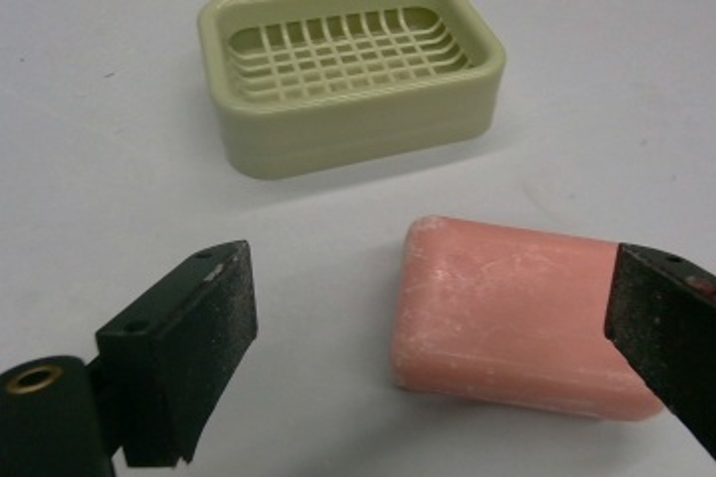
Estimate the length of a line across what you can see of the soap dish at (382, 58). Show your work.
Actual span ≈ 11.3 cm
Edges: (209, 89), (496, 89)
Span in pixels = 496 - 209 = 287 px
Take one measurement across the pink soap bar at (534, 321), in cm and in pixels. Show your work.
Actual span ≈ 5.2 cm
Edges: (522, 404), (547, 233)
Span in pixels = sqrt((547 - 522)^2 + (404 - 233)^2) = 173 px
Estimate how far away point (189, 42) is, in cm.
22.5
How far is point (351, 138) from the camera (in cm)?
17.4
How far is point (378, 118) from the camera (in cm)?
17.1
